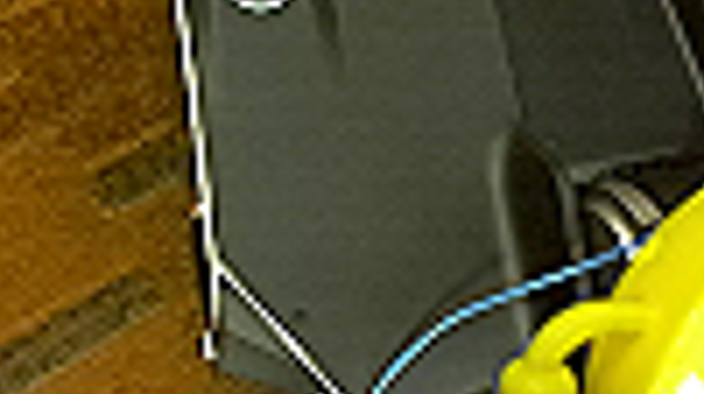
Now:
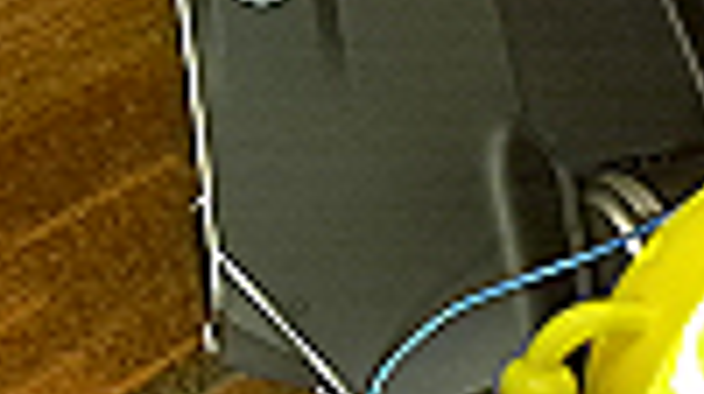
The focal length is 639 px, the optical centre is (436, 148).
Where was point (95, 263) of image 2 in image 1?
[69, 43]
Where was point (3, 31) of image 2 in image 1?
out of view
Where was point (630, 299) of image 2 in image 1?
on the gripper
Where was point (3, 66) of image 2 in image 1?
out of view
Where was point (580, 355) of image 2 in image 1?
on the gripper
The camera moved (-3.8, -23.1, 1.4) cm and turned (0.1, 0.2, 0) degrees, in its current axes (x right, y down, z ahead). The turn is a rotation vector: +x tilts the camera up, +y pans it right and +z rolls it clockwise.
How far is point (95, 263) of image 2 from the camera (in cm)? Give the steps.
In image 1: (69, 43)
Lens distortion: small
With the camera's turn undone = (69, 43) rotated by (-0.1, -0.2, 0) degrees = (66, 44)
Disparity in y = 44 − 263 = -219 px
Pixels from centre = 44 − 148 = -104 px
Depth = (focal length × move down − pixels from centre × move ahead) ÷ disparity = (639 × (-23.1) − (-104) × 1.4) ÷ (-219) = (-14760.9 − (-145.6)) ÷ (-219) = -14615.3 ÷ (-219) = 66.7 cm
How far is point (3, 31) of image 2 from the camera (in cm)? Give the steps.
In image 1: out of view, so can't triangulate
Depth by eye ≈ 66.4 cm
